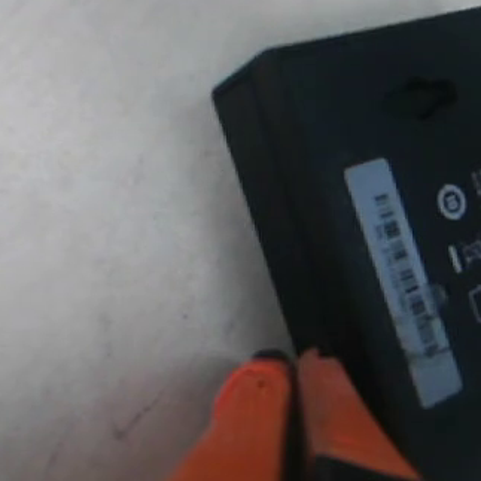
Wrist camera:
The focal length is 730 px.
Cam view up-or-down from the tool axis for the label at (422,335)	Up
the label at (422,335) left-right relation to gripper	Right
